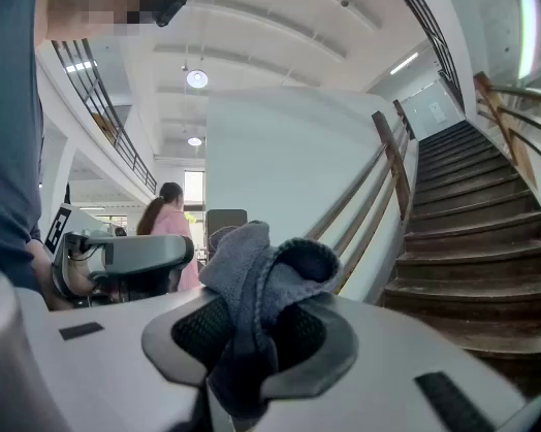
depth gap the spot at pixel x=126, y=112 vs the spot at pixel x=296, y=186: 167 cm
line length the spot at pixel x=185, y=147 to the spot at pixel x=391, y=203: 656 cm
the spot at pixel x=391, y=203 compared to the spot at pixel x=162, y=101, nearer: The spot at pixel x=391, y=203
